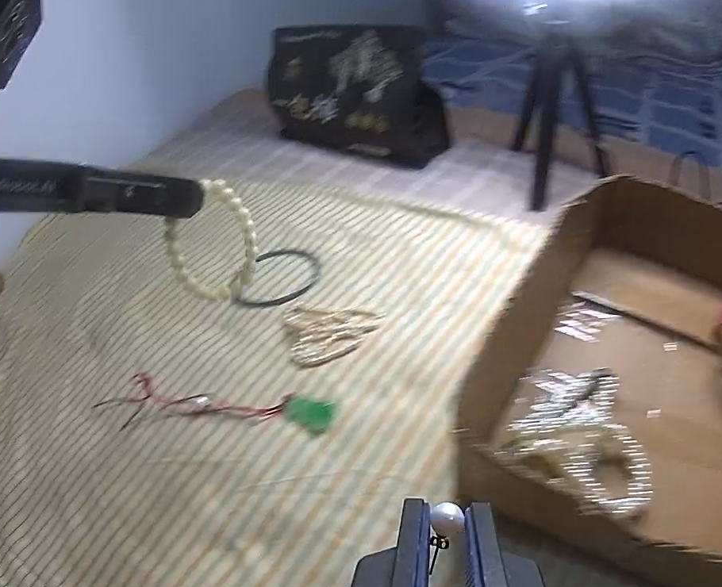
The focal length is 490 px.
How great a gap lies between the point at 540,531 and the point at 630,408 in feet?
0.33

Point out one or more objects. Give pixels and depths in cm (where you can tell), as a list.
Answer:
- red cord [180, 404]
- blurred silvery chain [577, 438]
- small pearl earring [446, 519]: 11.3 cm
- green pendant [311, 416]: 27.0 cm

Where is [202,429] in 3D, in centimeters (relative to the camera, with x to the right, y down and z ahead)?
(-9.7, 7.7, 27.5)

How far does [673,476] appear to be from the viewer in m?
0.20

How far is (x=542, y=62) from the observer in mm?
391

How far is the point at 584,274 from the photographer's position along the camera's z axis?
1.050 ft

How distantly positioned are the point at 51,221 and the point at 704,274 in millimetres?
708

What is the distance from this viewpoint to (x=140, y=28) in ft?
1.90

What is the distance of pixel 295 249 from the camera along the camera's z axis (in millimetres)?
400

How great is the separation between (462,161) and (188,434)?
379 mm

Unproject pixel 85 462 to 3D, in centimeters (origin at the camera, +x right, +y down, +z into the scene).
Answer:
(-18.7, 10.0, 27.2)

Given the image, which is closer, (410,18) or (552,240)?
(552,240)

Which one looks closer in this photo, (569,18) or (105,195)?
(105,195)

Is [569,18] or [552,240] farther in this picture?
[569,18]

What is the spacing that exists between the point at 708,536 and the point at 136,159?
2.533ft

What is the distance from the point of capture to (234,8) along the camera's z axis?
697mm

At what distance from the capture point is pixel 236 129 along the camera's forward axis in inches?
26.19

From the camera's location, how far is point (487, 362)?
8.34 inches
